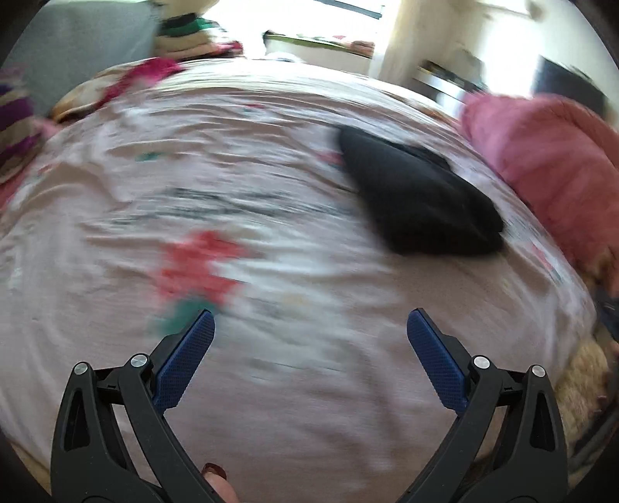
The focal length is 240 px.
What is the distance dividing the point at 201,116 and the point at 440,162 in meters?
0.451

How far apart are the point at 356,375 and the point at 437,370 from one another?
0.077 metres

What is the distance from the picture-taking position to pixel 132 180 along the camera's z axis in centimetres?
24.5

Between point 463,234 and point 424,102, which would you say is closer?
point 463,234

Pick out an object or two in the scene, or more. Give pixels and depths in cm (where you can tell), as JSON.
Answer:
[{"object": "pink printed bedsheet", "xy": [270, 387], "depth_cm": 12.6}, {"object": "folded black garment", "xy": [418, 197], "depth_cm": 21.0}, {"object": "grey headboard", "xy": [77, 50]}, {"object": "bundled pink-red duvet", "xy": [549, 162]}]

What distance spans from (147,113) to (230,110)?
21.0 cm

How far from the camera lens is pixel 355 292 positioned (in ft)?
0.615

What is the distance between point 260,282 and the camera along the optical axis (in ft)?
0.582

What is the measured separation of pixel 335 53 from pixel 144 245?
3.065 meters

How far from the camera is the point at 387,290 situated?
0.194 meters

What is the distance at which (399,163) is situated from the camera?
24.5cm

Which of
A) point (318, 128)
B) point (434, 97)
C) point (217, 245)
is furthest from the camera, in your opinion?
point (434, 97)

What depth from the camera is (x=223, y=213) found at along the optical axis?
22.7 centimetres

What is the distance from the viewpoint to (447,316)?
0.184m

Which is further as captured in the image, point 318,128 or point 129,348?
point 318,128

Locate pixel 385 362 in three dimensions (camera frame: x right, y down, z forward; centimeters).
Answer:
(5.4, 8.2, 14.9)

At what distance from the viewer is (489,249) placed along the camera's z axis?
0.808 ft

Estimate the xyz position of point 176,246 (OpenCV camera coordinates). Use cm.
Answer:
(-11.4, -0.1, 18.3)
